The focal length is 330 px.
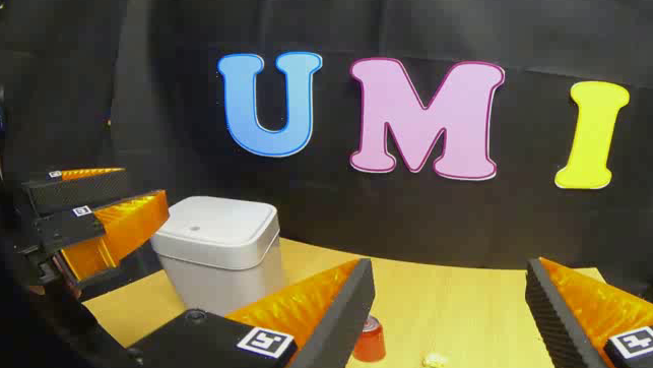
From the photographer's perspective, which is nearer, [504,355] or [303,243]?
[504,355]

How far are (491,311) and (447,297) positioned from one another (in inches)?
3.14

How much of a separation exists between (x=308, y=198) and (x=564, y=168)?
0.455 m

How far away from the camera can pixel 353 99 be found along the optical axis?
0.491 meters

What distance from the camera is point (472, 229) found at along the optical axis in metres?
0.513

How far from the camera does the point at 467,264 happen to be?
559 millimetres

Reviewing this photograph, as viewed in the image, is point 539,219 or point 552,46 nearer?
point 552,46

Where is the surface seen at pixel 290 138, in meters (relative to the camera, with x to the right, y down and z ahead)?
(-0.065, -0.088, 0.581)

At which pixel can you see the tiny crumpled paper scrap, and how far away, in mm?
[435, 360], 372 mm

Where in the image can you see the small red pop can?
[370, 342]

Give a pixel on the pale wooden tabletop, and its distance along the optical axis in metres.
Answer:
(486, 317), 0.437 metres

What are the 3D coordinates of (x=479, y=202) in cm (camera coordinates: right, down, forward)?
(24.2, 4.1, 48.2)

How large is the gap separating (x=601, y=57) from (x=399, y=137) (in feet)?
1.125

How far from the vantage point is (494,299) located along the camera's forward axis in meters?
0.472

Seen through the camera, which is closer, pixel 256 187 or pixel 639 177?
pixel 639 177

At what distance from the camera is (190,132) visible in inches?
27.19

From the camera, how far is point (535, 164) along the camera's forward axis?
0.413 metres

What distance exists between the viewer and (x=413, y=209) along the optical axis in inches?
21.26

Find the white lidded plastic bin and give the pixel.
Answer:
(220, 253)

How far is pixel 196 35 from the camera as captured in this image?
573mm

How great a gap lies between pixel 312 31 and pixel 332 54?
58mm
